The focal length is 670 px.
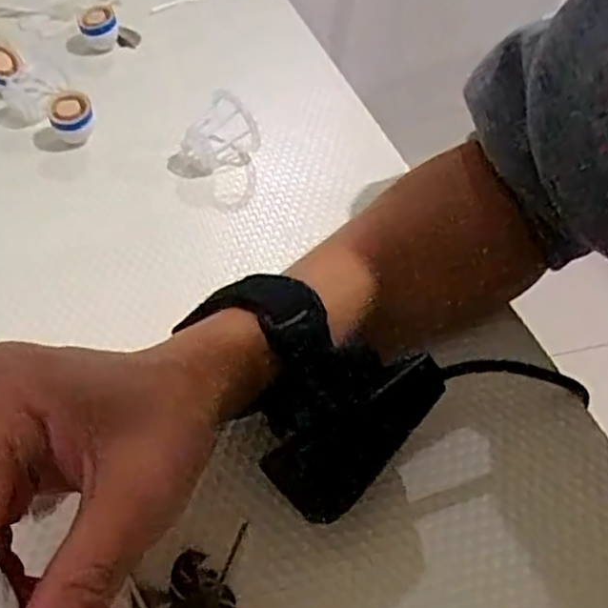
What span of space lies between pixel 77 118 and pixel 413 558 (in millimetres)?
302

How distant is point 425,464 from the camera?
281 millimetres

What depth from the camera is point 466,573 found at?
251 mm

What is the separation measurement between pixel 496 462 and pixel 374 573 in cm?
7.5

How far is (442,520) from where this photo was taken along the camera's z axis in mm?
265

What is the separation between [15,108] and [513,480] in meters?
0.357

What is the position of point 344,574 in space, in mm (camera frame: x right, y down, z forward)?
(14, 101, 242)

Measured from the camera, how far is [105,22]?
47.5 cm

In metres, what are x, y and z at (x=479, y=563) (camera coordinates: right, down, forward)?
(0.064, 0.099, 0.255)

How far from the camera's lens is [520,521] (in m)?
0.272

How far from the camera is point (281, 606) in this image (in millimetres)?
228

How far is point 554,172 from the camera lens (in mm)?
293

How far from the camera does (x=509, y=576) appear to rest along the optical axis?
25.3cm

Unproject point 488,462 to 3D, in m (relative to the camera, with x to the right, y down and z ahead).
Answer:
(0.074, 0.068, 0.287)

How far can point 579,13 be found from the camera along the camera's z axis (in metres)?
0.292
